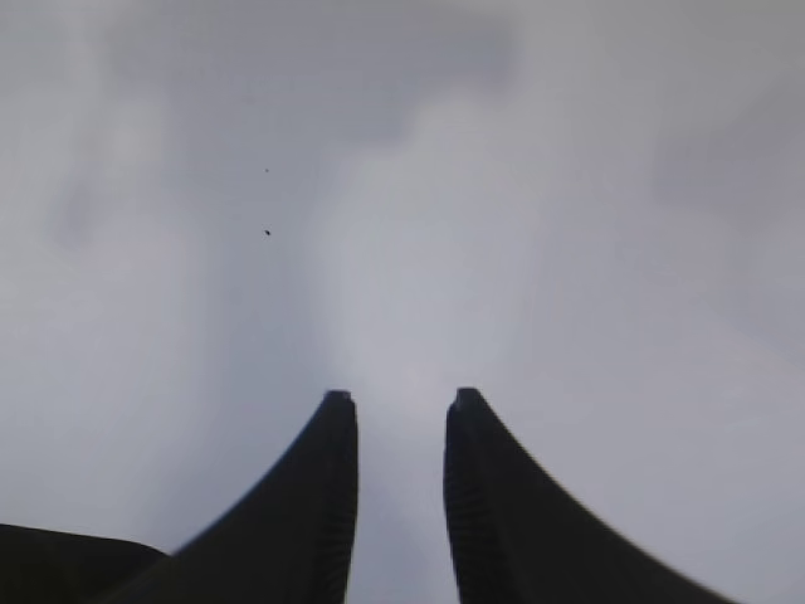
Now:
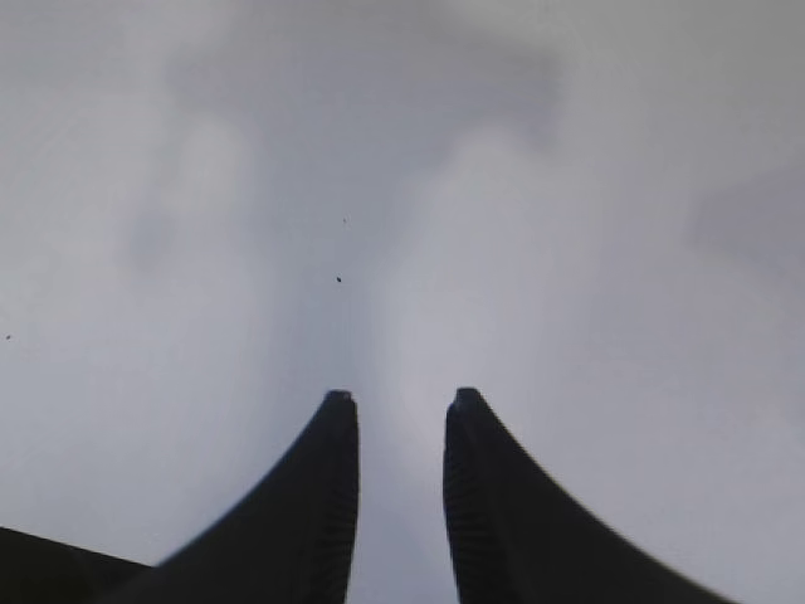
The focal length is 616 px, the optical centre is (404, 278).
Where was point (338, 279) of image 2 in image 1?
[266, 232]
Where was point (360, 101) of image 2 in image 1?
[274, 43]
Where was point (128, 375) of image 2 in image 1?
[61, 353]
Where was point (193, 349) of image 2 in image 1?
[126, 319]
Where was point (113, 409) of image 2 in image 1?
[50, 389]
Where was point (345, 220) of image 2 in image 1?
[271, 172]
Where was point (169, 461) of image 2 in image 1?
[115, 436]
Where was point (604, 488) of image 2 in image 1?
[557, 419]
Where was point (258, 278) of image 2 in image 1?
[186, 240]
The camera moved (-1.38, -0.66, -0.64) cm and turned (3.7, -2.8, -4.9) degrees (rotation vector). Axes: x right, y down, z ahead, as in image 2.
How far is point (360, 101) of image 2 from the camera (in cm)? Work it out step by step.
In image 1: (274, 43)
Lens distortion: small
Corrected for the turn = (274, 43) rotated by (-3.7, 2.8, 4.9) degrees = (326, 81)
Parallax in x = 326 - 360 = -34 px
Pixels from centre = 326 - 404 = -78 px
Depth = (focal length * move right - pixels from centre * move ahead) / parallax = (616 * (-1.38) - (-78) * (-0.64)) / (-34) = (-850.08 - 49.92) / (-34) = -900 / (-34) = 26.5 cm
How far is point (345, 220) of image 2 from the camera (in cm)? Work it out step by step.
In image 1: (271, 172)
Lens distortion: small
Corrected for the turn = (271, 172) rotated by (-3.7, 2.8, 4.9) degrees = (311, 204)
Parallax in x = 311 - 345 = -34 px
Pixels from centre = 311 - 404 = -93 px
Depth = (focal length * move right - pixels from centre * move ahead) / parallax = (616 * (-1.38) - (-93) * (-0.64)) / (-34) = (-850.08 - 59.52) / (-34) = -909.6 / (-34) = 26.8 cm
